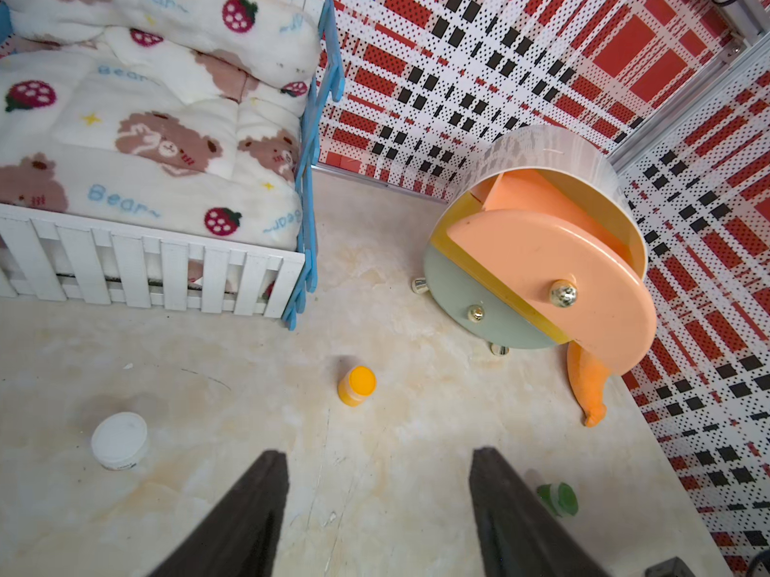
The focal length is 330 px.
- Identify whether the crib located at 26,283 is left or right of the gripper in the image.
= left
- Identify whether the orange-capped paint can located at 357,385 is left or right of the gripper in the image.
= left
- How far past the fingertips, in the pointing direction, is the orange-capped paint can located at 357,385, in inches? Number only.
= 7.7
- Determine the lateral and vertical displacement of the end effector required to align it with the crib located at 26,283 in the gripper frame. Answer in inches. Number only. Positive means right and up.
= (-11.4, -1.3)
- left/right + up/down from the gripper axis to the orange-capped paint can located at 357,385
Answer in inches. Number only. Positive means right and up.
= (-0.8, -6.0)
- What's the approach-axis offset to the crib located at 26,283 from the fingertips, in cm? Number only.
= 17.8
